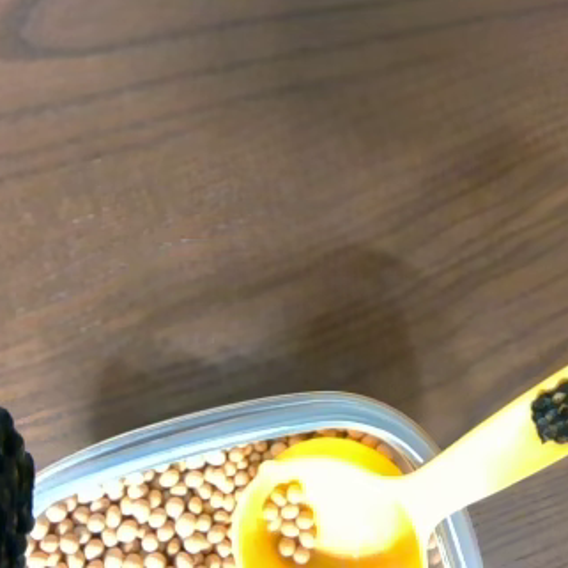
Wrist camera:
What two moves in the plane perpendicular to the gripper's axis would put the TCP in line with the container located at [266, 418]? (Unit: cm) left: 0.9 centimeters, then down: 5.5 centimeters
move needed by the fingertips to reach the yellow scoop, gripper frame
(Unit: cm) right: 2.7 centimeters, then down: 7.7 centimeters, then forward: 5.7 centimeters
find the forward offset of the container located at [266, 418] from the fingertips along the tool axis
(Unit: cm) 7.3 centimeters
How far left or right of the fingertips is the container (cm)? left: 0.9 centimeters
